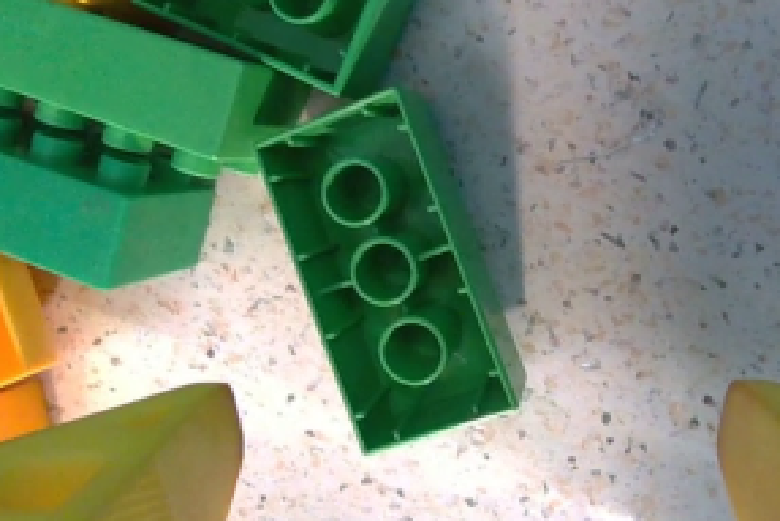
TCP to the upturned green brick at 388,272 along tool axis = 1.7in
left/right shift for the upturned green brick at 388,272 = left: 0.7in
